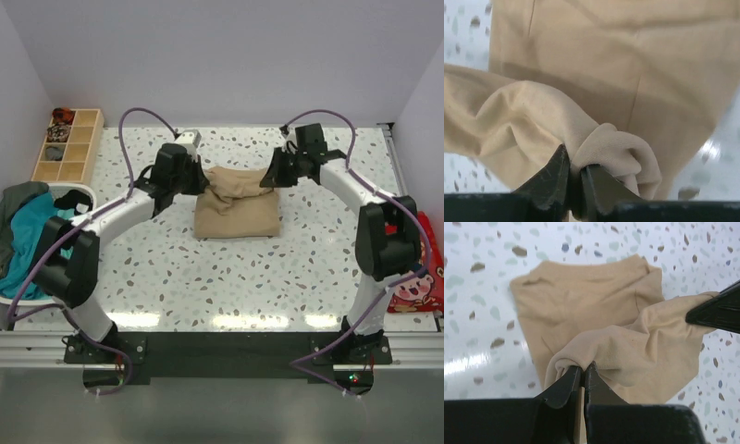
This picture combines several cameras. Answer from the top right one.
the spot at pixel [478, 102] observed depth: 18 centimeters.
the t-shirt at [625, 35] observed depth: 22 centimeters.
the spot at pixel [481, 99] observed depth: 18 centimeters.
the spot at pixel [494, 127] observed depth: 18 centimeters.
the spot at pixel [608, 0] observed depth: 23 centimeters.
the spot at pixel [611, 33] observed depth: 23 centimeters.
